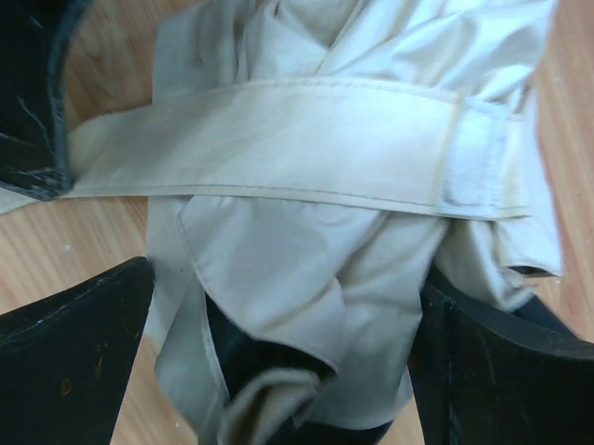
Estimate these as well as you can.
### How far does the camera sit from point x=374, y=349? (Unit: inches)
approx. 4.4 in

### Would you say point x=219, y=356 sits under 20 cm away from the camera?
yes

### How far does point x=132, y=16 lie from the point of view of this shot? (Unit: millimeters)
approx. 165 mm

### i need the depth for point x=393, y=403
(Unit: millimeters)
approx. 120 mm

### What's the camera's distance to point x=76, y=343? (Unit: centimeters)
approx. 9.8 cm

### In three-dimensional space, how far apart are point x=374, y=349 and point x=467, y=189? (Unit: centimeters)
approx. 5.0 cm

